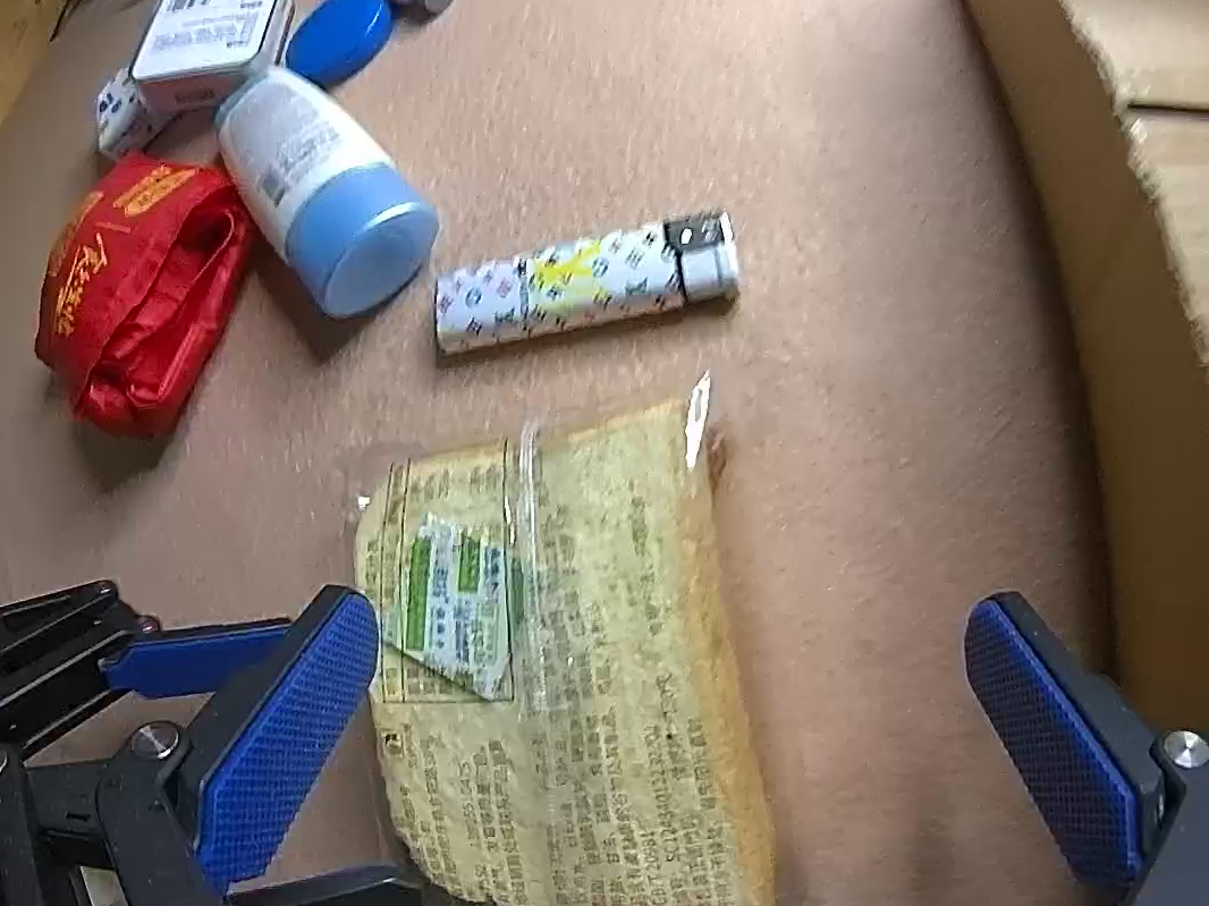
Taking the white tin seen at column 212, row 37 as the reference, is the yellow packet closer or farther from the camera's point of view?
closer
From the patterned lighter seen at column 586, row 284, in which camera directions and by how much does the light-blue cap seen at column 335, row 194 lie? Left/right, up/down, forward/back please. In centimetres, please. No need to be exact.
left 8cm / up 3cm / forward 1cm
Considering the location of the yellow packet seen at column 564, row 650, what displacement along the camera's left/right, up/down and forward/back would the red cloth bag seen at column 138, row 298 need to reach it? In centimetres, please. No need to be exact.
right 16cm / down 8cm / back 6cm
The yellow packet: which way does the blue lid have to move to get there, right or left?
right
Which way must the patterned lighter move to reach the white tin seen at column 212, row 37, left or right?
left
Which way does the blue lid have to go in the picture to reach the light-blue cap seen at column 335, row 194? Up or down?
down
